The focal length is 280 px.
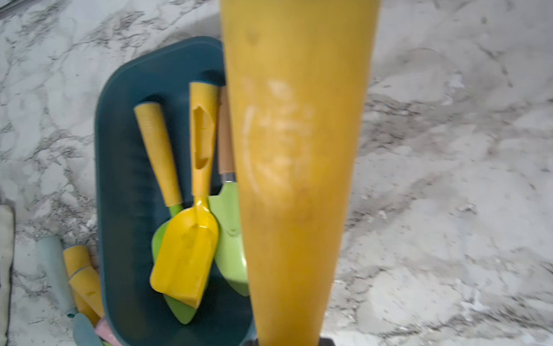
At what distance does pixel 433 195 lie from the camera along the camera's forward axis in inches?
8.65

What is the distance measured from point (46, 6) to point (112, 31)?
5.78 inches

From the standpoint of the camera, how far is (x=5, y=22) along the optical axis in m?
0.463

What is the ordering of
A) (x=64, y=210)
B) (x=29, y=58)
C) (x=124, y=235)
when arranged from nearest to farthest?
1. (x=124, y=235)
2. (x=64, y=210)
3. (x=29, y=58)

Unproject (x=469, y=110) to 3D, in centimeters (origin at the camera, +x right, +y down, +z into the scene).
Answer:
(14.9, -4.4, 21.8)

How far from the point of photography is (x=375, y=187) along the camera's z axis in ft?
0.774

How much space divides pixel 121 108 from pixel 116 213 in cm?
9.8

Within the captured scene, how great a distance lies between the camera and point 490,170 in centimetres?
20.8

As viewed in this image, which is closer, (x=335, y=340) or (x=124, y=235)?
(x=335, y=340)

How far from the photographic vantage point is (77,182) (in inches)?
14.70

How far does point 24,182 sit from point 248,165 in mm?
512

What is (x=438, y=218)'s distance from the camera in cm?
21.6

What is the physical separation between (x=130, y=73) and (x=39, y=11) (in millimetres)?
306

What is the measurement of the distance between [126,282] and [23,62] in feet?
1.271

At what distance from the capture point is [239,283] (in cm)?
26.4

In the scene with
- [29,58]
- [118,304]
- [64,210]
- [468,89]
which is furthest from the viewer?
[29,58]

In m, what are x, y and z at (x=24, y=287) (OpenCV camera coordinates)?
(-0.369, 0.157, 0.396)

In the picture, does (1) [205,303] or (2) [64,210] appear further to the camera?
(2) [64,210]

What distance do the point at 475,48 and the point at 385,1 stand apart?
8.2 cm

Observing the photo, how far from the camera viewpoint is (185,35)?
328mm

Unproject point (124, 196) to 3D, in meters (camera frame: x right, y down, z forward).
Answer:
(-0.155, 0.024, 0.283)

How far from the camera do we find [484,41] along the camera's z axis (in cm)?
22.0

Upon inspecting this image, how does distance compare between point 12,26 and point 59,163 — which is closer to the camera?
point 59,163
